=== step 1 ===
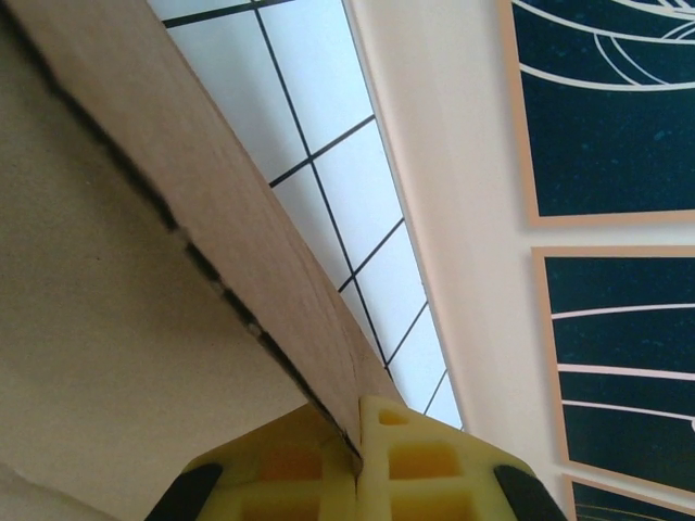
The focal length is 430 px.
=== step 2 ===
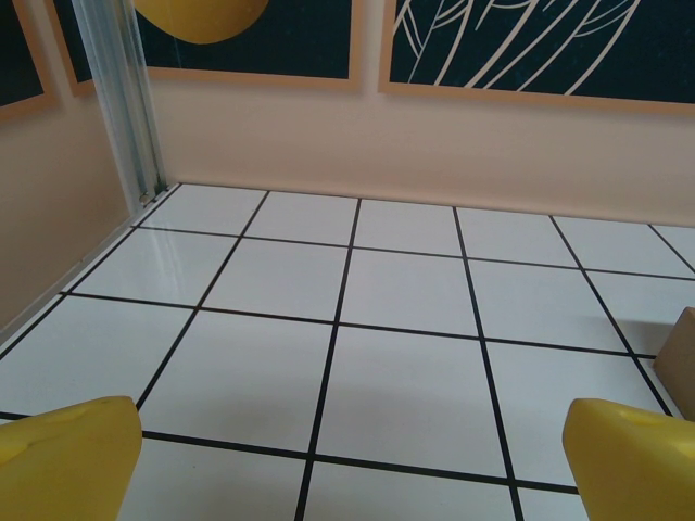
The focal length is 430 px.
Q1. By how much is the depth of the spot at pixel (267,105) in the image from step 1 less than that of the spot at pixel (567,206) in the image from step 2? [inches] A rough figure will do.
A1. 8 inches

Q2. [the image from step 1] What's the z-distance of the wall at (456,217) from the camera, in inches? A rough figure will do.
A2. 17 inches

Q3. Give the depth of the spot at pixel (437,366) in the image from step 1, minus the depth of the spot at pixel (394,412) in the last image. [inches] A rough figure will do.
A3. 9 inches

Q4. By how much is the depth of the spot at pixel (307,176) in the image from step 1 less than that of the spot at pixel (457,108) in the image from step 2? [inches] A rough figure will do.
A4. 5 inches

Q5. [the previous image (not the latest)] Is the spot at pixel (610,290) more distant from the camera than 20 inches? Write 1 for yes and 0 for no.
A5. 0

